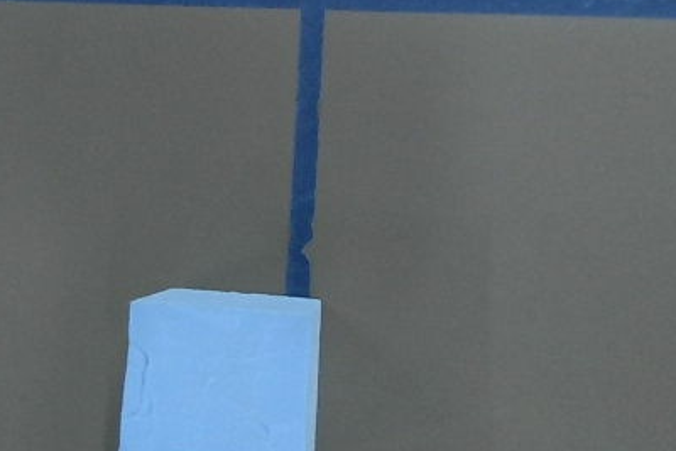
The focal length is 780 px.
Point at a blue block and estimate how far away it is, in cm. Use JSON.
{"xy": [222, 365], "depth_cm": 24.6}
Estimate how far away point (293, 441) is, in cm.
23.9
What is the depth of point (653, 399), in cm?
29.1
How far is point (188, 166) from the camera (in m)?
0.32
